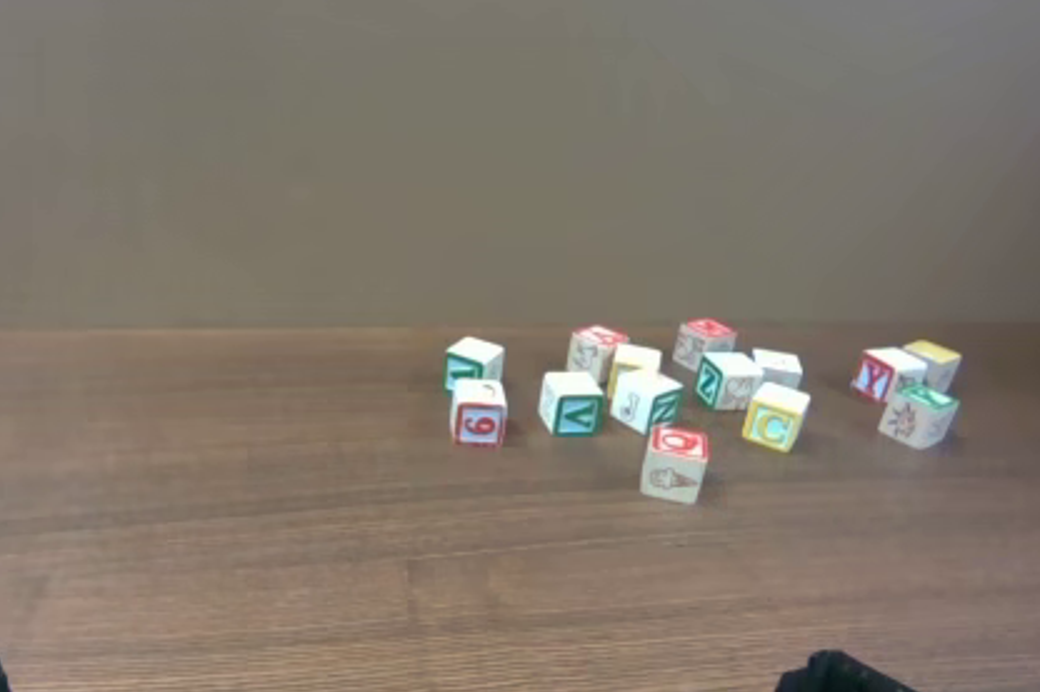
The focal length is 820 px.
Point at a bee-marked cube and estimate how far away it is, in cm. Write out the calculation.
Location: (676, 445)
Endpoints: (668, 497), (681, 431)
Size in pixels = √((681 − 668)² + (497 − 431)²) = 67 px
True size ≈ 3.7 cm
Distance = focal length × true size ÷ size in pixels = 820 × 3.7 ÷ 67 = 45.3 cm
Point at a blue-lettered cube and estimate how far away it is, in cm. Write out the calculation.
Location: (648, 393)
Endpoints: (615, 391), (676, 412)
Size in pixels = √((676 − 615)² + (412 − 391)²) = 65 px
True size ≈ 4.1 cm
Distance = focal length × true size ÷ size in pixels = 820 × 4.1 ÷ 65 = 51.7 cm
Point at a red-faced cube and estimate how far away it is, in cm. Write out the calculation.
Location: (476, 393)
Endpoints: (478, 380), (478, 445)
Size in pixels = 445 − 380 = 65 px
True size ≈ 3.9 cm
Distance = focal length × true size ÷ size in pixels = 820 × 3.9 ÷ 65 = 49.2 cm
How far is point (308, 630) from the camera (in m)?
0.35
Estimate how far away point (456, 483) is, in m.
0.45
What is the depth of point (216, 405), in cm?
51.2
